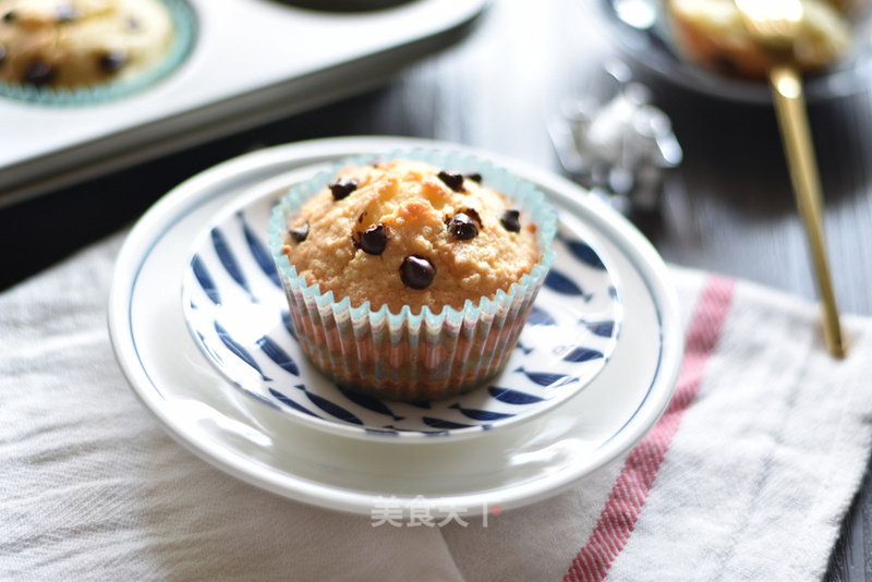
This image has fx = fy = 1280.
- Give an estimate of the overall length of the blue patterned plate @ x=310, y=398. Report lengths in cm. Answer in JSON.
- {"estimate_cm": 11.4}
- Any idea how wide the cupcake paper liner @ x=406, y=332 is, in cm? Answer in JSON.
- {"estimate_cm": 6.9}
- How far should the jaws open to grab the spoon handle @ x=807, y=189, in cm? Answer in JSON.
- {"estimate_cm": 0.9}
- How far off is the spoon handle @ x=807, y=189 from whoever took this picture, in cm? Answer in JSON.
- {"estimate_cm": 43.1}
